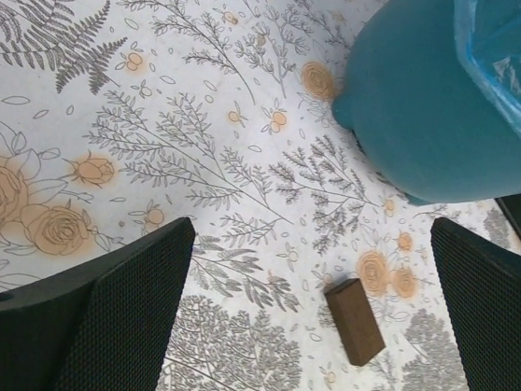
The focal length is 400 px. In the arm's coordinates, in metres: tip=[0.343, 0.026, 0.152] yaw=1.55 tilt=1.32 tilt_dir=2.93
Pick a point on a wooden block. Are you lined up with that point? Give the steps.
Wooden block: at (345, 297)
Spot straight below the gripper: (180, 266)
Offset right in the picture ≈ 0.127 m
Offset up in the picture ≈ -0.012 m
Picture right, in the arm's axes = (cos(yaw), sin(yaw)) = (cos(1.55), sin(1.55)) = (0.021, 1.000)
Picture up, in the arm's axes = (-sin(yaw), cos(yaw)) = (-1.000, 0.021)
Move = offset right · picture right + offset up · picture up = 0.127 · (0.021, 1.000) + (-0.012) · (-1.000, 0.021) = (0.015, 0.127) m
New position = tip + move = (0.343, 0.026) + (0.015, 0.127) = (0.358, 0.153) m
Distance to move = √(0.015² + 0.127²) = 0.128 m
Lined up (within 0.02 m)? 0.128 ≥ 0.02, so no
